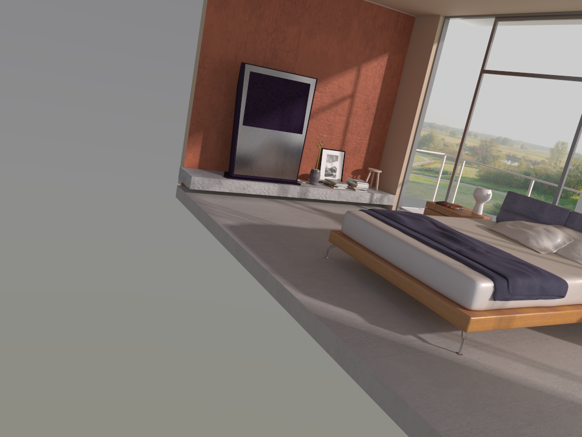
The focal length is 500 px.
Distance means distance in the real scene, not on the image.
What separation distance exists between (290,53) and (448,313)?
4.95 metres

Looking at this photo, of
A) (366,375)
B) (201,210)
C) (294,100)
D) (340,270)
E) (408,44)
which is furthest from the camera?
(408,44)

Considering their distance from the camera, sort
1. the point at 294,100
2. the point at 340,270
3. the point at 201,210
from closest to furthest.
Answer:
the point at 340,270
the point at 201,210
the point at 294,100

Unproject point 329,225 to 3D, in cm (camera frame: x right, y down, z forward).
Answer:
(52, 9, 677)

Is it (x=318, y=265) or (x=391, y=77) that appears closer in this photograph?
(x=318, y=265)

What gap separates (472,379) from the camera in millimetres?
3427

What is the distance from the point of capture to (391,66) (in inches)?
328

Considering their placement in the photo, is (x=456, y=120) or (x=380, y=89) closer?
(x=380, y=89)

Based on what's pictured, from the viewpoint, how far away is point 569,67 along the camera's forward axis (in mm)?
22540

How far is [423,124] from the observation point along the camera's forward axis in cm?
2430

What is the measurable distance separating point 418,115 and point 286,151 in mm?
2368

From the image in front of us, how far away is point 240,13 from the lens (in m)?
6.94

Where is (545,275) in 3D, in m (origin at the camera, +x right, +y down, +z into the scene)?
(2.07, 0.47, 4.10)

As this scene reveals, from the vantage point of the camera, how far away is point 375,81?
829cm

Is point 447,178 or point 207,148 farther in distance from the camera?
point 447,178

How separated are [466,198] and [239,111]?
20.0 m

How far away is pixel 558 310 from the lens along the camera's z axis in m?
4.22

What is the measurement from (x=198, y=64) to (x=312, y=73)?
180cm

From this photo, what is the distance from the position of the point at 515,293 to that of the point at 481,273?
298 mm

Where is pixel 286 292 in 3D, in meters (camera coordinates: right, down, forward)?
(-0.04, 0.63, 4.33)

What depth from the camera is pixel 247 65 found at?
6.81 metres

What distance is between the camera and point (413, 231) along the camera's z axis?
474cm

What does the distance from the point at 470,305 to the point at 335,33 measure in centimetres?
528
